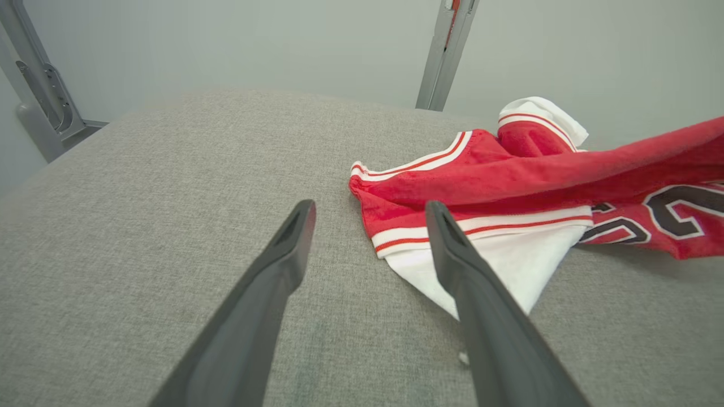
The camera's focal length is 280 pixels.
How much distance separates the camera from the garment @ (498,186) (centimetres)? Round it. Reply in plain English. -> Seen from the camera, the garment @ (498,186) lies at a depth of 20 cm.
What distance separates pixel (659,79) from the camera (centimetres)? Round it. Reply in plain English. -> Pixel (659,79) sits 62 cm from the camera.
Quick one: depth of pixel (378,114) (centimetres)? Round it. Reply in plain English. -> Seen from the camera, pixel (378,114) lies at a depth of 35 cm.
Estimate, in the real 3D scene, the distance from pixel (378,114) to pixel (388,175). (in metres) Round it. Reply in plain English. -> Pixel (378,114) and pixel (388,175) sit about 0.15 m from each other.
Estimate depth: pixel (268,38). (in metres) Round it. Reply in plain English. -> From where the picture was taken, pixel (268,38) is about 0.62 m away.
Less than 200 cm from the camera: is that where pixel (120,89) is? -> Yep
